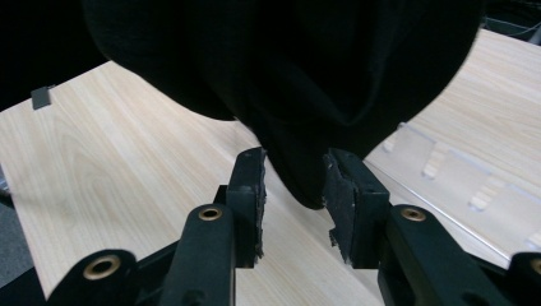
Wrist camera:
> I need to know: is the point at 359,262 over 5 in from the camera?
no
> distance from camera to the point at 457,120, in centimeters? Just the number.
30.0
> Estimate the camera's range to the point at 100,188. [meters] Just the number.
0.279
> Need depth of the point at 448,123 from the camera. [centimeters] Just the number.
29.8
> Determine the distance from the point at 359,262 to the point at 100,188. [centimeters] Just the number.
28.2
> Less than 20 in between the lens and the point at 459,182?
yes
